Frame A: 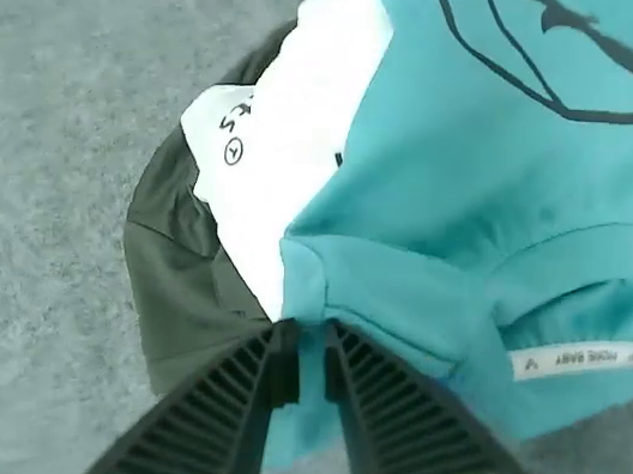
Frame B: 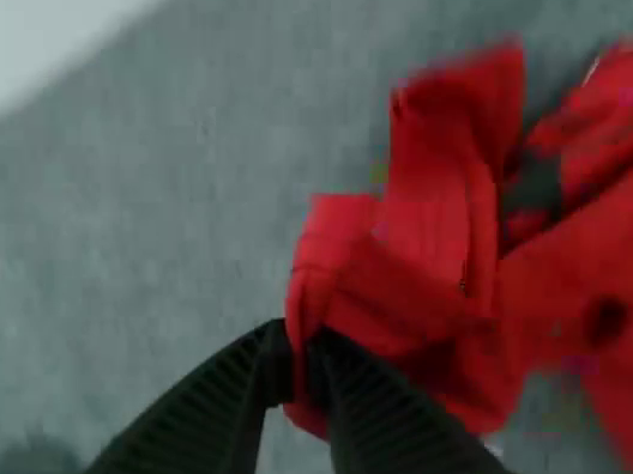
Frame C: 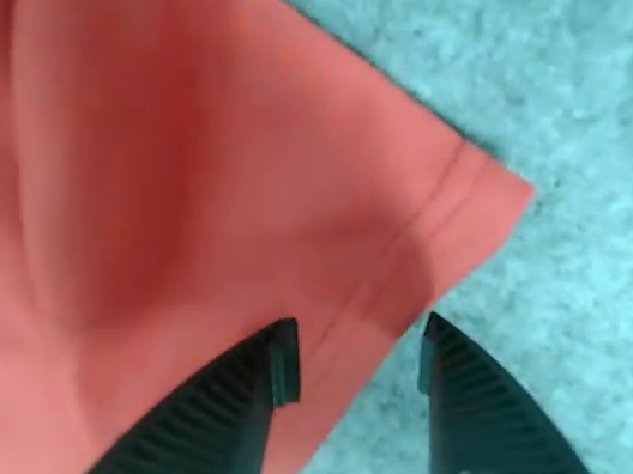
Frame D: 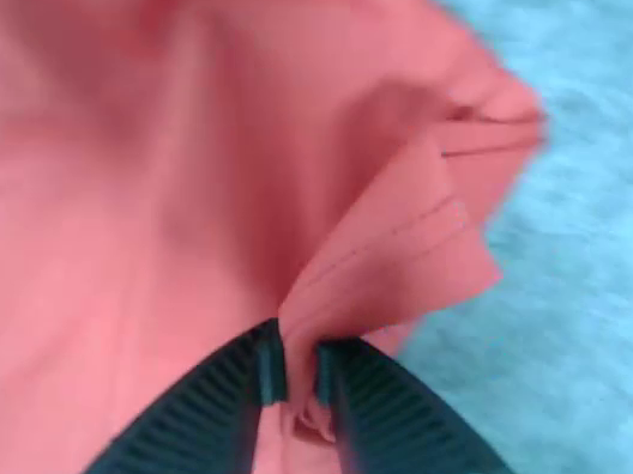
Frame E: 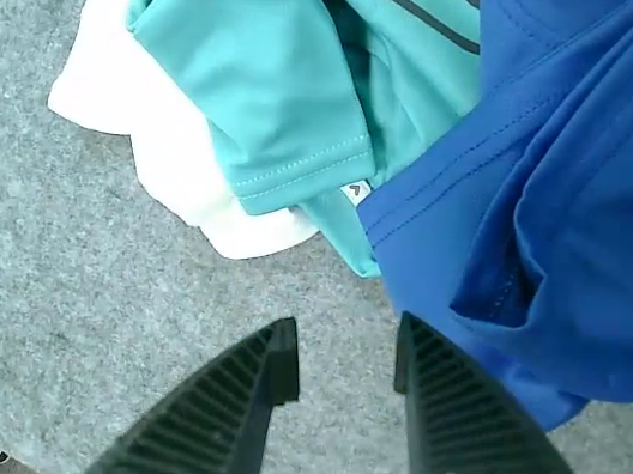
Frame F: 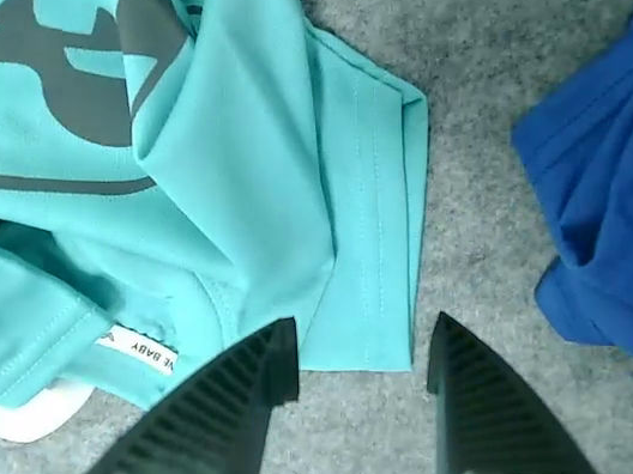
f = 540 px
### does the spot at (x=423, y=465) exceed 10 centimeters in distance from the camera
yes

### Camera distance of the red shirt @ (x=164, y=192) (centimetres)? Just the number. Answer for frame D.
14.4

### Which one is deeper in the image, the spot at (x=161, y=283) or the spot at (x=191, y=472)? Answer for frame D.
spot at (x=161, y=283)

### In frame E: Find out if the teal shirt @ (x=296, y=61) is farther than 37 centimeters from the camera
no

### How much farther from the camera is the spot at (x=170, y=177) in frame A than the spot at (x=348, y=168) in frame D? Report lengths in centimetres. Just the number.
18.4

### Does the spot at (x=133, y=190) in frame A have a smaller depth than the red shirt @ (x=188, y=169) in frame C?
no

